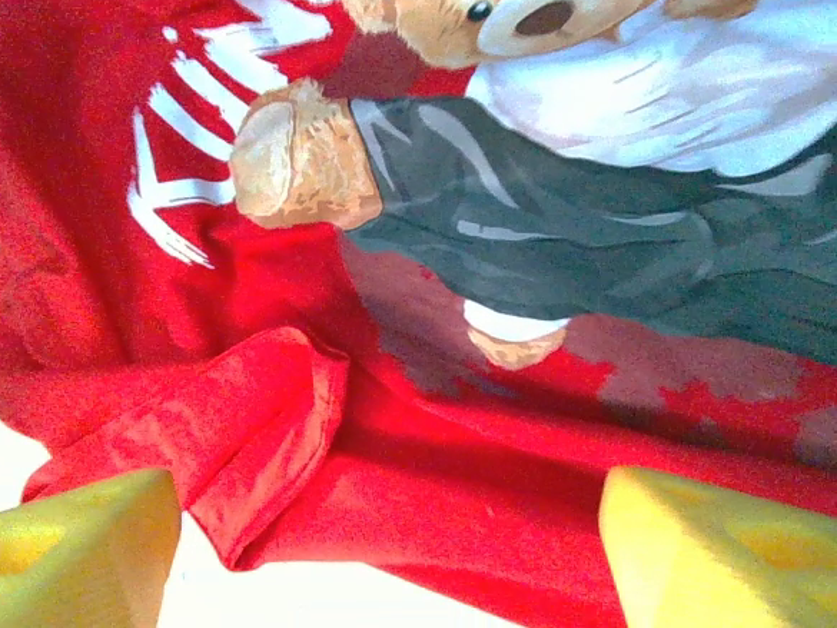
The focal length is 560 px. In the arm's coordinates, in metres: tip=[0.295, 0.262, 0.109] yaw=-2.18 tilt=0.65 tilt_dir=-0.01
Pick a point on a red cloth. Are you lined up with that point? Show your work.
Red cloth: pixel (241, 374)
Where the gripper would land if it went straight down: (498, 421)
Offset right in the image: about -0.088 m
Offset up in the image: about 0.013 m
Image right, in the arm's axes = (cos(yaw), sin(yaw)) = (cos(-2.18), sin(-2.18)) = (-0.572, -0.820)
Image up, in the arm's axes = (-sin(yaw), cos(yaw)) = (0.820, -0.572)
Move = offset right * image right + offset up * image up = -0.088 * (-0.572, -0.820) + 0.013 * (0.820, -0.572) = (0.061, 0.065) m
New position = tip + move = (0.295, 0.262) + (0.061, 0.065) = (0.356, 0.327) m
Distance to move = sqrt(0.061^2 + 0.065^2) = 0.089 m
Lined up (within 0.02 m)? 0.089 >= 0.02, so no
